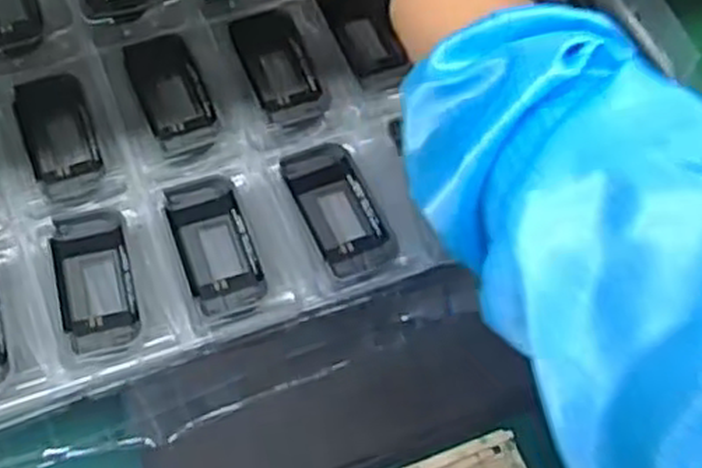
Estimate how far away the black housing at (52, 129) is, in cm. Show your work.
Opposite edges: (43, 77), (71, 179)
Physical size ≈ 5.6 cm
Size in pixels = √((71 − 43)² + (179 − 77)²) = 106 px
Focal length ≈ 850 px
Depth = focal length × physical size / size in pixels = 850 × 5.6 / 106 = 44.9 cm
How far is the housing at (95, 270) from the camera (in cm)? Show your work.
Opposite edges: (99, 218), (119, 328)
Physical size ≈ 5.1 cm
Size in pixels = √((119 − 99)² + (328 − 218)²) = 112 px
Depth = focal length × physical size / size in pixels = 850 × 5.1 / 112 = 38.7 cm
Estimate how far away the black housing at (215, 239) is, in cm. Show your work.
Opposite edges: (194, 183), (237, 313)
Physical size ≈ 6.5 cm
Size in pixels = √((237 − 194)² + (313 − 183)²) = 137 px
Depth = focal length × physical size / size in pixels = 850 × 6.5 / 137 = 40.3 cm
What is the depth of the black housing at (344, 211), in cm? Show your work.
Opposite edges: (308, 151), (370, 273)
Physical size ≈ 7.1 cm
Size in pixels = √((370 − 308)² + (273 − 151)²) = 137 px
Depth = focal length × physical size / size in pixels = 850 × 7.1 / 137 = 44.1 cm
